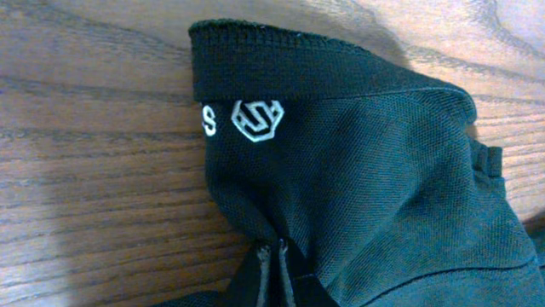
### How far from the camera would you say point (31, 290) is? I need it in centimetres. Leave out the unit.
8.6

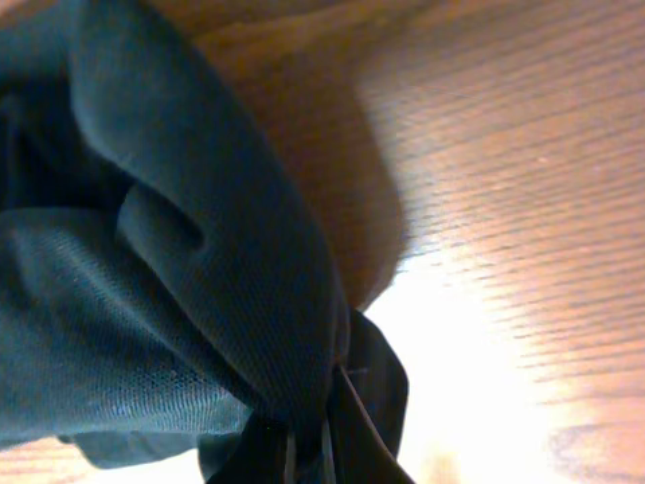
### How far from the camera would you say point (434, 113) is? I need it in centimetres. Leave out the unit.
14.0

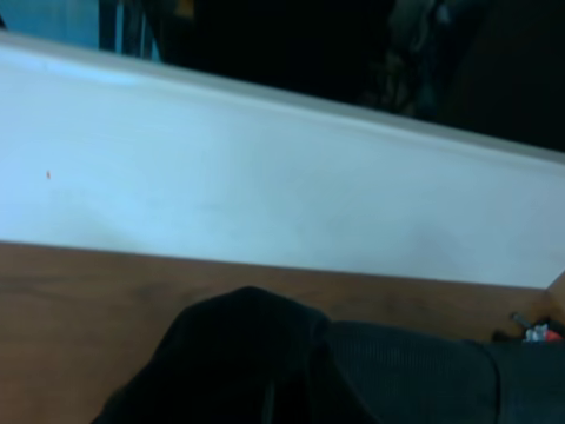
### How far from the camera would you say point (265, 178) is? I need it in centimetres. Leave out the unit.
71.8

